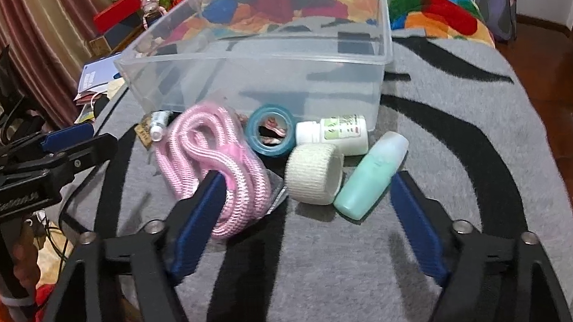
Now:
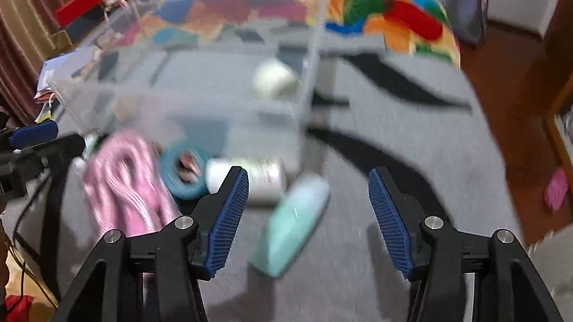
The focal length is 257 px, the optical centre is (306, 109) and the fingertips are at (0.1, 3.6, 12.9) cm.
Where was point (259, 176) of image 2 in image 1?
[347, 128]
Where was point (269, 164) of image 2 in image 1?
[356, 118]
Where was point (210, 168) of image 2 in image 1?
[299, 125]
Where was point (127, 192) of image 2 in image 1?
[209, 152]
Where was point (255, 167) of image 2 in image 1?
[343, 121]
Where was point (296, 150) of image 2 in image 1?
[374, 111]
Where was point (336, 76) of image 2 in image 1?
[394, 55]
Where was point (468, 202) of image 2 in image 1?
[520, 154]
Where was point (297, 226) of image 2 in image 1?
[381, 173]
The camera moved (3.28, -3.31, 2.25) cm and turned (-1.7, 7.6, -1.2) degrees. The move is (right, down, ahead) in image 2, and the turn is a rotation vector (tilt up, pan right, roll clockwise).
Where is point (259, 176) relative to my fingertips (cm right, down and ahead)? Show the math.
In image 1: (347, 128)
Lens distortion: small
Corrected for the turn = (347, 128) rotated by (1.7, -7.6, 1.2) degrees = (312, 121)
Disparity in y = 121 - 176 = -55 px
Pixels from centre = 121 - 109 = 12 px
Depth = (focal length * move down - pixels from centre * move ahead) / disparity = (257 * (-3.31) - 12 * 2.25) / (-55) = (-850.67 - 27) / (-55) = -877.67 / (-55) = 16.0 cm
Right of the camera = (x - centre x) * depth / focal length = (259 - 306) * 16.0 / 257 = -2.9 cm
Down from the camera = (y - centre y) * depth / focal length = (176 - 109) * 16.0 / 257 = 4.2 cm
Offset = (right, down, depth) - fingertips = (-2.9, 4.2, 16.0) - (0.1, 3.6, 12.9) = (-3.0, 0.6, 3.1) cm
Would closing now pinch that exact spot? no
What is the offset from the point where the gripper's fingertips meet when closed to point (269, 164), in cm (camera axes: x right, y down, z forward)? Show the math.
In image 1: (356, 118)
Lens distortion: small
Corrected for the turn = (356, 118) rotated by (1.7, -7.6, 1.2) degrees = (321, 111)
Disparity in y = 111 - 164 = -53 px
Pixels from centre = 111 - 109 = 2 px
Depth = (focal length * move down - pixels from centre * move ahead) / disparity = (257 * (-3.31) - 2 * 2.25) / (-53) = (-850.67 - 4.5) / (-53) = -855.17 / (-53) = 16.1 cm
Right of the camera = (x - centre x) * depth / focal length = (269 - 306) * 16.1 / 257 = -2.3 cm
Down from the camera = (y - centre y) * depth / focal length = (164 - 109) * 16.1 / 257 = 3.4 cm
Offset = (right, down, depth) - fingertips = (-2.3, 3.4, 16.1) - (0.1, 3.6, 12.9) = (-2.4, -0.2, 3.2) cm
Would closing now pinch that exact spot? no
